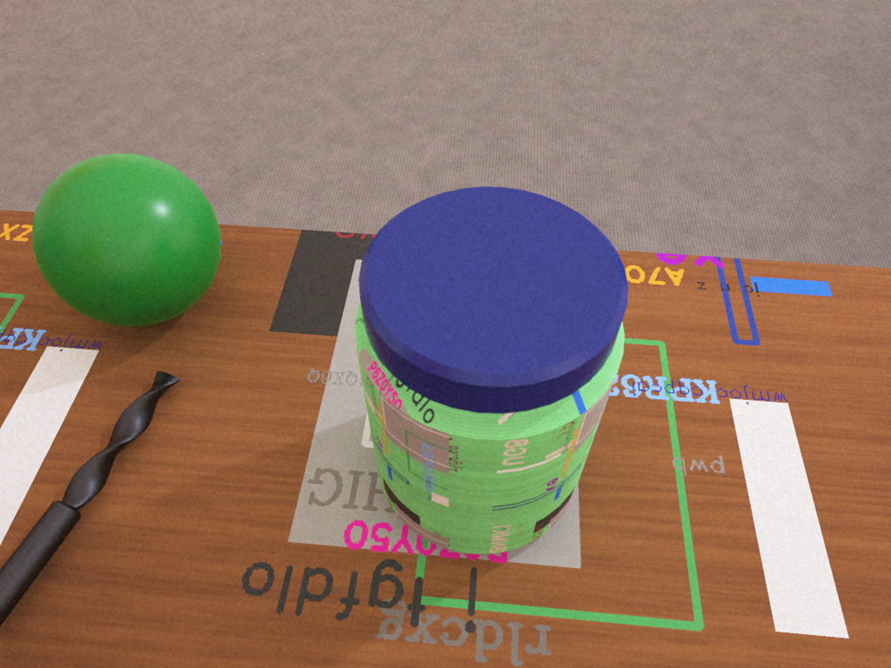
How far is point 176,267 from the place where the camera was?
0.244m

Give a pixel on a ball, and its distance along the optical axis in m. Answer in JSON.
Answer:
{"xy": [126, 239], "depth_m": 0.232}

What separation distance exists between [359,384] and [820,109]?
218.6 centimetres

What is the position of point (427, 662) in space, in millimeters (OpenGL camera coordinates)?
(-5, -98, -201)

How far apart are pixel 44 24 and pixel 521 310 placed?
2752mm

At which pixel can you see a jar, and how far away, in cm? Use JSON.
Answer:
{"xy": [486, 361], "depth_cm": 14.5}

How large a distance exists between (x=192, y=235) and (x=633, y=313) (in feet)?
0.587

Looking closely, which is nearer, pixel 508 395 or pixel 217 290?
pixel 508 395

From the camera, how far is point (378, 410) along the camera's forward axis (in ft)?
0.574

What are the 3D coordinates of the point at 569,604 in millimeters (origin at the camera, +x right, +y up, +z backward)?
(39, -85, -211)

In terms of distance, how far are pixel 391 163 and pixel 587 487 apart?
5.553 feet

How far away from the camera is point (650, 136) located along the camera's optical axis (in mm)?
1911

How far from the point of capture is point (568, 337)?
149 mm

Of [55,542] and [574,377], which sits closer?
[574,377]

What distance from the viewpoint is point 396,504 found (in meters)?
0.215

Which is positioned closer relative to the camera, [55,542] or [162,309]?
[55,542]

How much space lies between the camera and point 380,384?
0.164 m

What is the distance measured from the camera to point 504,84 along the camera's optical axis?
206.9 centimetres

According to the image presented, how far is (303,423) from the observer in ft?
0.825
